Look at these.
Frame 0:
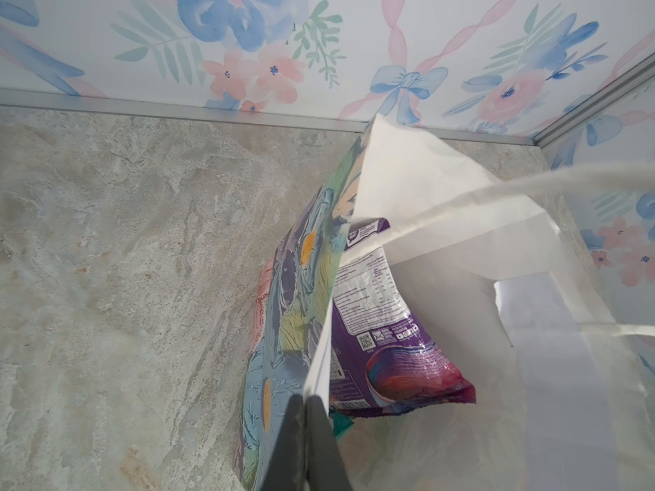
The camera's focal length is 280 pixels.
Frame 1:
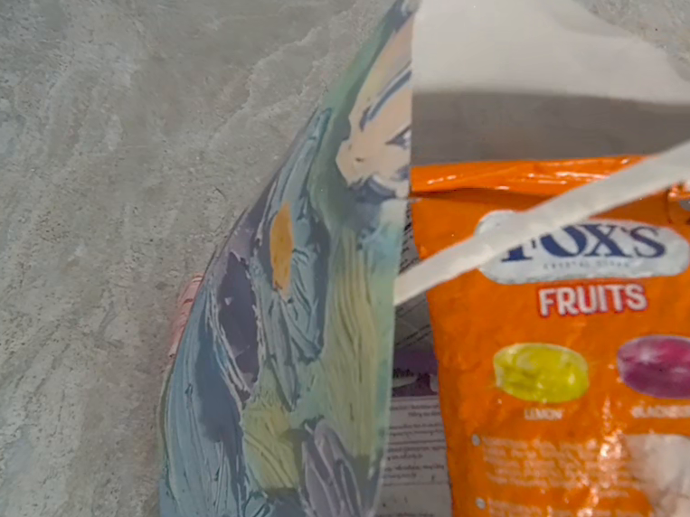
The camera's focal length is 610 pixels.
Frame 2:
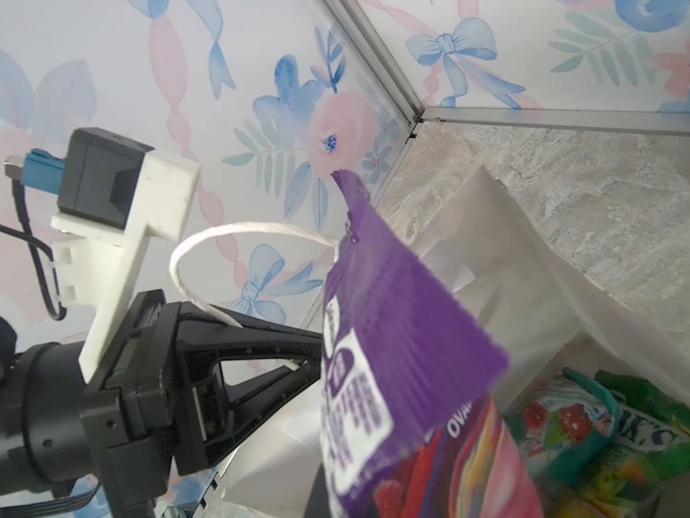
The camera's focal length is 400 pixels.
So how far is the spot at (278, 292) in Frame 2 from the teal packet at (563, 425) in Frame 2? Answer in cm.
Roughly 44.3 cm.
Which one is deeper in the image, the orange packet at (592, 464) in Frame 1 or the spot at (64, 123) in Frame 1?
the spot at (64, 123) in Frame 1
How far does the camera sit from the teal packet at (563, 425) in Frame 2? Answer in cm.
Around 30.0 cm.
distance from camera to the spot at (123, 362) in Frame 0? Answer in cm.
Roughly 26.7 cm.
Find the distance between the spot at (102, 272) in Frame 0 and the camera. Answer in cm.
28.5 cm or so.
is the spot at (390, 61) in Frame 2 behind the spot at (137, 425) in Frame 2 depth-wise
Yes
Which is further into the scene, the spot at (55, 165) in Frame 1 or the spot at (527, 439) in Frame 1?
The spot at (55, 165) in Frame 1, by depth.
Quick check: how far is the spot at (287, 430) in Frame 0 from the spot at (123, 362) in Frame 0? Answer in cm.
Roughly 28.5 cm in a straight line.
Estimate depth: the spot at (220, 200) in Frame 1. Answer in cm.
It's about 37.1 cm away.
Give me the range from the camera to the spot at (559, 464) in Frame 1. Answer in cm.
Roughly 12.1 cm.
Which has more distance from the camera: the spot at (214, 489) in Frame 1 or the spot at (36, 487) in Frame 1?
The spot at (36, 487) in Frame 1 is further.
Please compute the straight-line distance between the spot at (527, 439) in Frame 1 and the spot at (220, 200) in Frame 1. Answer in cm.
Best guess: 28.0 cm.
